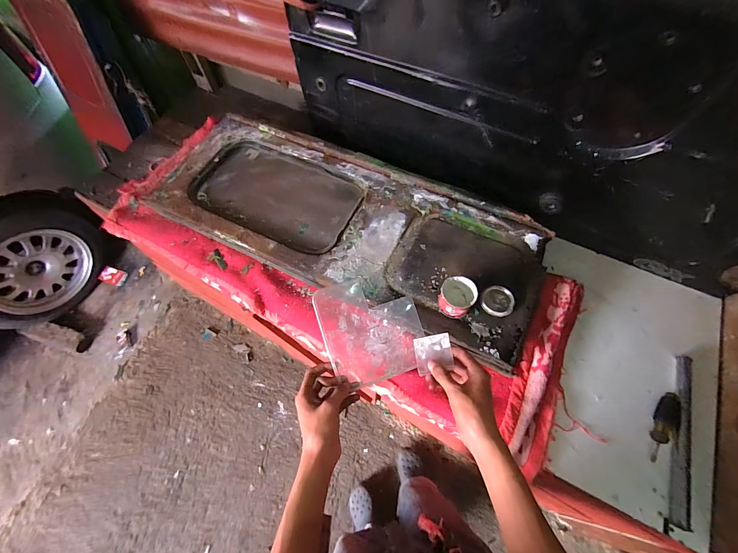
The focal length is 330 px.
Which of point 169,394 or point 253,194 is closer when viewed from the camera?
point 253,194

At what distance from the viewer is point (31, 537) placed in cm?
113.8

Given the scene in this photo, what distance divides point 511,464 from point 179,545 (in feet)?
4.317

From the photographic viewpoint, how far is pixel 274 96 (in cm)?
116.9

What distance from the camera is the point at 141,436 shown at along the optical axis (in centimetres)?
128.9

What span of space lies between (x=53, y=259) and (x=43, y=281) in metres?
0.105

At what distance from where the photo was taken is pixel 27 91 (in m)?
1.212

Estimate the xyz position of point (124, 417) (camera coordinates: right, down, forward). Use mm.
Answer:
(-982, 569, 1319)

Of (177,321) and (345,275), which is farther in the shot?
(177,321)

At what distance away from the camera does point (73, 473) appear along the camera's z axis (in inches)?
48.47

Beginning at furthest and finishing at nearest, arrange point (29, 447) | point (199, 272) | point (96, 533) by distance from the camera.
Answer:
point (29, 447)
point (96, 533)
point (199, 272)

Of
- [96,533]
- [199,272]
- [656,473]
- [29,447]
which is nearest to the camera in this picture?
[656,473]

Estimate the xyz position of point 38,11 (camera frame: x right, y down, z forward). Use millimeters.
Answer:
(-966, -775, 959)

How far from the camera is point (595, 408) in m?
0.697

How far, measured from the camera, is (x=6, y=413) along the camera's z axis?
1.402 metres

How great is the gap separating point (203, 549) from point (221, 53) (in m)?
1.637

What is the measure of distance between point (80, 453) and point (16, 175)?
1.092 meters

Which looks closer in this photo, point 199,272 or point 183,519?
point 199,272

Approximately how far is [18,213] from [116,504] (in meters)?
1.178

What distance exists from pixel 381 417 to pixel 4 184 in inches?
65.72

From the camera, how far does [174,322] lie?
1483 millimetres

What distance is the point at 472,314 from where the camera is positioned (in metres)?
0.718

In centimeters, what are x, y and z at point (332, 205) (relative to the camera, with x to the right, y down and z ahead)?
(-9.8, -19.0, 87.5)
